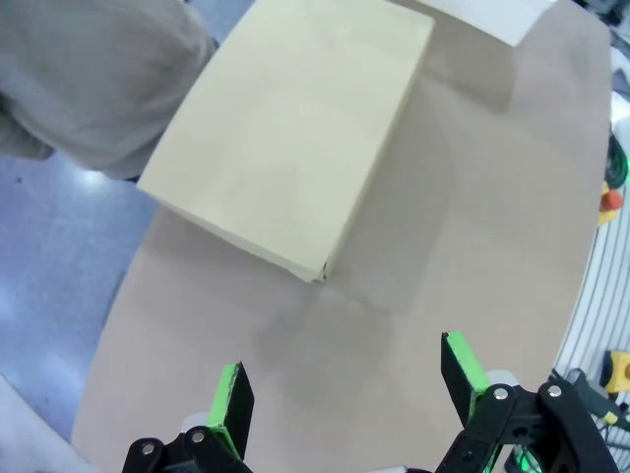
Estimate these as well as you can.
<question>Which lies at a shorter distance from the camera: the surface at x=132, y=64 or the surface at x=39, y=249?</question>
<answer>surface at x=132, y=64</answer>
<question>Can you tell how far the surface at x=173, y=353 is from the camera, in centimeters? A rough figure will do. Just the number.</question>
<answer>44</answer>
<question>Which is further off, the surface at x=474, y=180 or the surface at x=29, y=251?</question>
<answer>surface at x=29, y=251</answer>
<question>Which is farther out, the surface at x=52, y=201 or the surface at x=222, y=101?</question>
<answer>surface at x=52, y=201</answer>
